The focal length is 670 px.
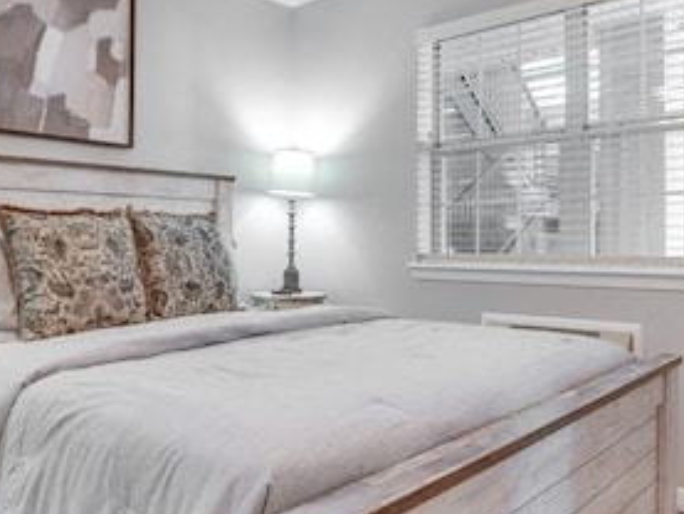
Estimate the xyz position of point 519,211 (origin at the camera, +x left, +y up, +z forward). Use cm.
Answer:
(-85, 22, 325)

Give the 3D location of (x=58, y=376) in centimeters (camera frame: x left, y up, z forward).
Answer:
(70, -29, 164)

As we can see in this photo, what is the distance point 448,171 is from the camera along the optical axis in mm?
3533

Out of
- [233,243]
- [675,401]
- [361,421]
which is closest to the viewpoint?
[361,421]

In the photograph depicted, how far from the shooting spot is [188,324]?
224 centimetres

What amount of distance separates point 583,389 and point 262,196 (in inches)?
106

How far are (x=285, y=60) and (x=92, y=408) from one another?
10.5 feet

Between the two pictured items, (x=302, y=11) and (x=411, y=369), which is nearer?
(x=411, y=369)

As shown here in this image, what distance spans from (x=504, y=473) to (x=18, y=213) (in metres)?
2.10

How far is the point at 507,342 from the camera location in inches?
82.3

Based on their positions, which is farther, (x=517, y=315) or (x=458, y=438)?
(x=517, y=315)

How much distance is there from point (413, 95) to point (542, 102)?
0.72 meters

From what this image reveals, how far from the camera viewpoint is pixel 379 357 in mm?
1853

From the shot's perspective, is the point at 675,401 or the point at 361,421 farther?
the point at 675,401

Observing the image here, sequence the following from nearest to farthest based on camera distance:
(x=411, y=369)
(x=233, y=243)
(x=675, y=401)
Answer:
(x=411, y=369)
(x=675, y=401)
(x=233, y=243)

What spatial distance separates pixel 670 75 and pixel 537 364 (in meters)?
1.66

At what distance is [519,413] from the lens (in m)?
1.49

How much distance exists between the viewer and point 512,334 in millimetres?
2250

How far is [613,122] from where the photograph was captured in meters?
2.93

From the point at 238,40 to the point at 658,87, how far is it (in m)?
2.29

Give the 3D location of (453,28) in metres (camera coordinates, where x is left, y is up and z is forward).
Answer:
(-0.56, 1.17, 3.39)

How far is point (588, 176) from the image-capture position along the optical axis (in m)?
3.02

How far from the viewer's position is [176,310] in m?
2.71
